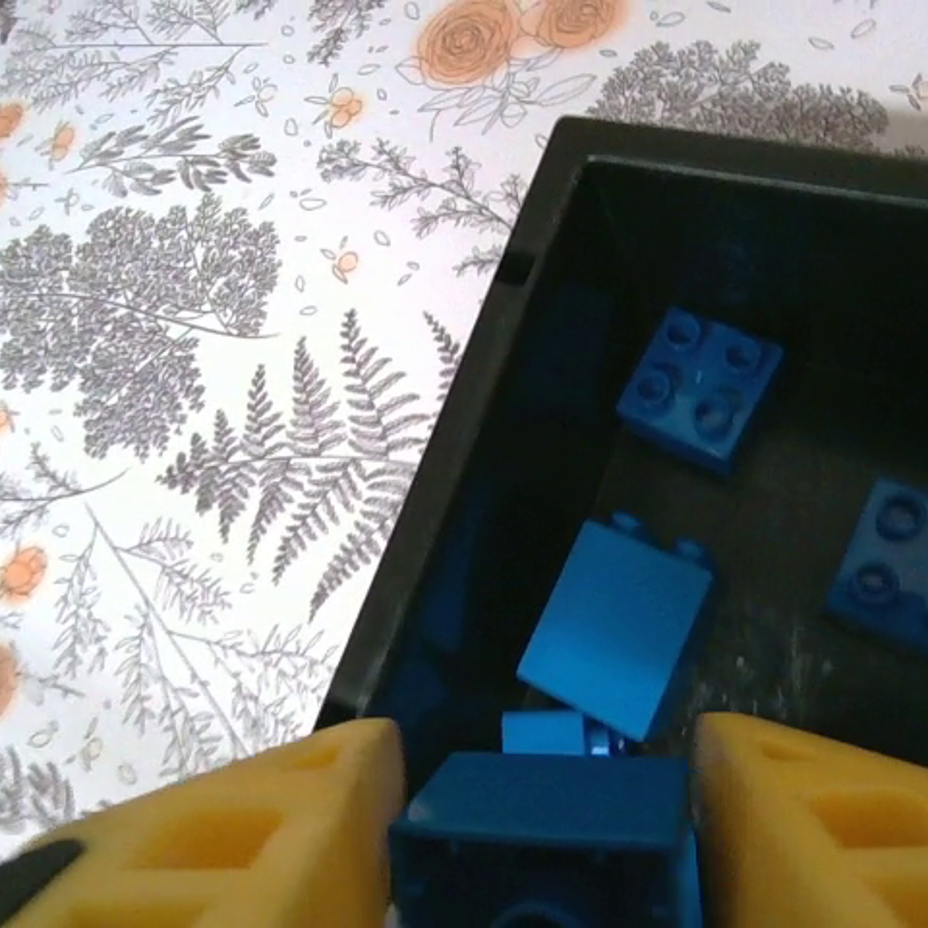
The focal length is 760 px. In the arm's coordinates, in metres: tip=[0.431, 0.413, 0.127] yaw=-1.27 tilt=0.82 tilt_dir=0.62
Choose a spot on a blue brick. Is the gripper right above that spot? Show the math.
Blue brick: pixel (538, 836)
Going straight down, the gripper lands at: (548, 751)
Offset right in the image ≈ 0.004 m
Offset up in the image ≈ -0.008 m
Image right, in the arm's axes = (cos(yaw), sin(yaw)) = (cos(-1.27), sin(-1.27)) = (0.296, -0.955)
Image up, in the arm's axes = (-sin(yaw), cos(yaw)) = (0.955, 0.296)
Move = offset right * image right + offset up * image up = 0.004 * (0.296, -0.955) + (-0.008) * (0.955, 0.296) = (-0.006, -0.006) m
New position = tip + move = (0.431, 0.413) + (-0.006, -0.006) = (0.425, 0.407) m
Distance to move = sqrt((-0.006)^2 + (-0.006)^2) = 0.008 m
Lined up (within 0.02 m)? 0.008 < 0.02, so yes
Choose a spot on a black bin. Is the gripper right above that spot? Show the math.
Black bin: pixel (461, 484)
Going straight down, the gripper lands at: (548, 751)
Offset right in the image ≈ -0.025 m
Offset up in the image ≈ 0.045 m
Image right, in the arm's axes = (cos(yaw), sin(yaw)) = (cos(-1.27), sin(-1.27)) = (0.296, -0.955)
Image up, in the arm's axes = (-sin(yaw), cos(yaw)) = (0.955, 0.296)
Move = offset right * image right + offset up * image up = -0.025 * (0.296, -0.955) + 0.045 * (0.955, 0.296) = (0.036, 0.037) m
New position = tip + move = (0.431, 0.413) + (0.036, 0.037) = (0.467, 0.450) m
Distance to move = sqrt(0.036^2 + 0.037^2) = 0.052 m
Lined up (within 0.02 m)? 0.052 >= 0.02, so no
